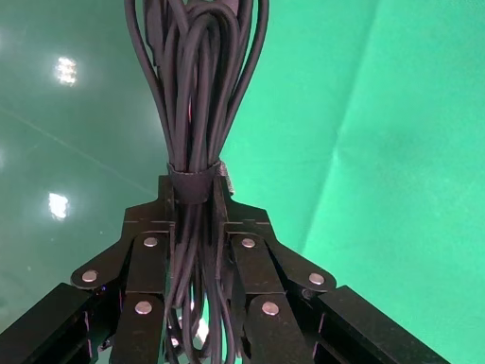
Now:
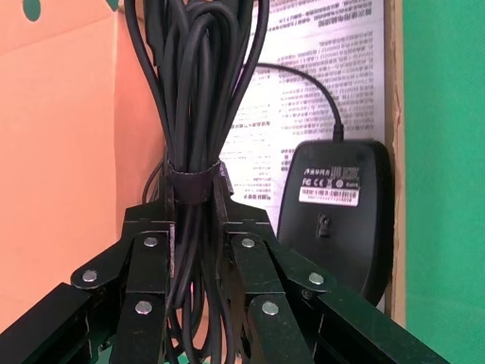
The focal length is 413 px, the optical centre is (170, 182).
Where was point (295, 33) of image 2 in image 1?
out of view
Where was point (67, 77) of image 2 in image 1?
out of view
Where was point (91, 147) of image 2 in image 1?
out of view
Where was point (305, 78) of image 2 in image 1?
out of view
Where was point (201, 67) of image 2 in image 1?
moved
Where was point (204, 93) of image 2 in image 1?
moved
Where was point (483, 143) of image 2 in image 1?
out of view
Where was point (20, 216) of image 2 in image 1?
out of view
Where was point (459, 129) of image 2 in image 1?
out of view
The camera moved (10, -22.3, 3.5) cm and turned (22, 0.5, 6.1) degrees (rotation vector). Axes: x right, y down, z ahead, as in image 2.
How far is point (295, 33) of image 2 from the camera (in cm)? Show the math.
Match in image 1: out of view, so can't triangulate
Estimated depth ≈ 24.9 cm
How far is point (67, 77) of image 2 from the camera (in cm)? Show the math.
Match in image 1: out of view, so can't triangulate
Estimated depth ≈ 31.8 cm
